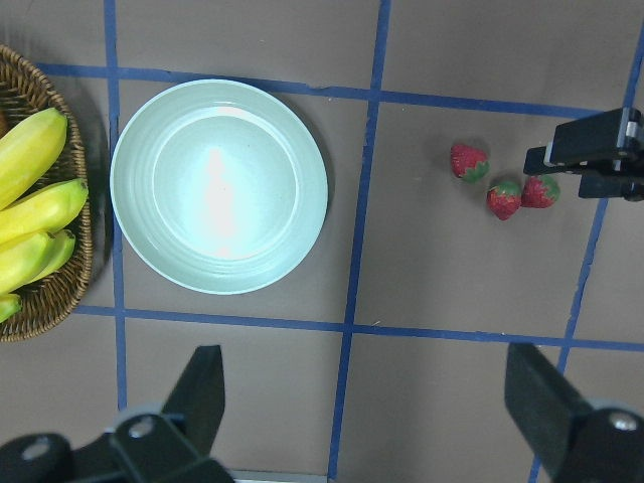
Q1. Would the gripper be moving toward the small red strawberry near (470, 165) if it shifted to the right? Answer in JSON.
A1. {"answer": true}

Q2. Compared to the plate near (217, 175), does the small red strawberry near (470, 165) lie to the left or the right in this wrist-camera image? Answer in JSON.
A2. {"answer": "right"}

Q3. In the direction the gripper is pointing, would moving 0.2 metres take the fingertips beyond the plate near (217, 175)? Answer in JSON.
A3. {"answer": false}

